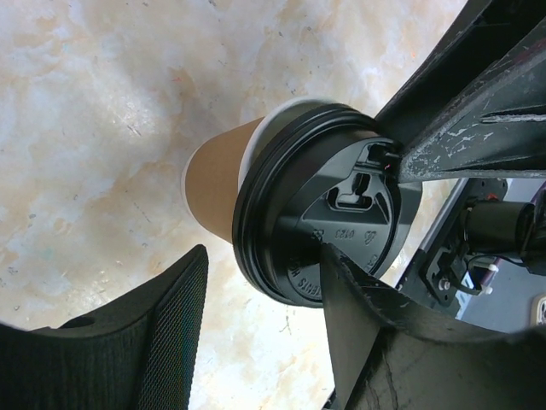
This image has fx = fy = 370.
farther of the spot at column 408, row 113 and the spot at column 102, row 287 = the spot at column 102, row 287
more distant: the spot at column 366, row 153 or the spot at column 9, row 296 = the spot at column 9, row 296
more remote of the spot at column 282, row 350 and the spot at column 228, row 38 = the spot at column 282, row 350
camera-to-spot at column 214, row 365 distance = 254 mm
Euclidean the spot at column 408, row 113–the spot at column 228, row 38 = 137 mm
